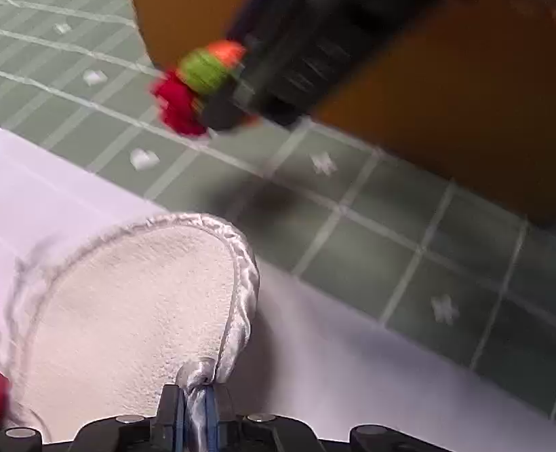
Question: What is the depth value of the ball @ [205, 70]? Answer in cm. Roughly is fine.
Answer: 21 centimetres

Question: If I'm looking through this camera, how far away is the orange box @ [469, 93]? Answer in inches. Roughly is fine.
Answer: 9 inches

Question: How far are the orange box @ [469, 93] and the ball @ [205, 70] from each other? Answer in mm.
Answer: 128 millimetres

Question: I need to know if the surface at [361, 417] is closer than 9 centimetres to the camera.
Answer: No

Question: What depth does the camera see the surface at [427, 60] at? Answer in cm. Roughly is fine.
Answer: 23 centimetres

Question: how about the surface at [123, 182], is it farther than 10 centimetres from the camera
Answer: Yes

